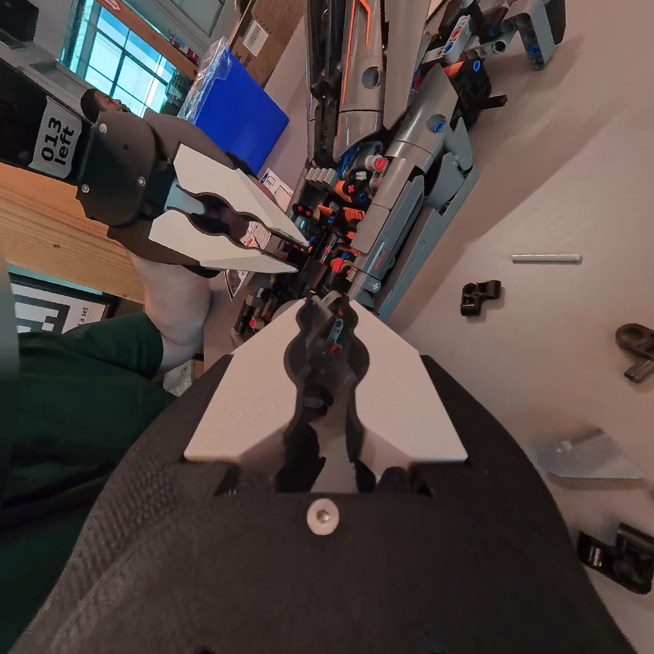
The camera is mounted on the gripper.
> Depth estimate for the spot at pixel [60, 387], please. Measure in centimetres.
29.6 centimeters
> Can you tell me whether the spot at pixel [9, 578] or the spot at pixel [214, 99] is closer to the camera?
the spot at pixel [9, 578]
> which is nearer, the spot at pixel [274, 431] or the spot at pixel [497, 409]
the spot at pixel [274, 431]
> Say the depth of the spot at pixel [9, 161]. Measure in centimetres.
14.2 centimeters
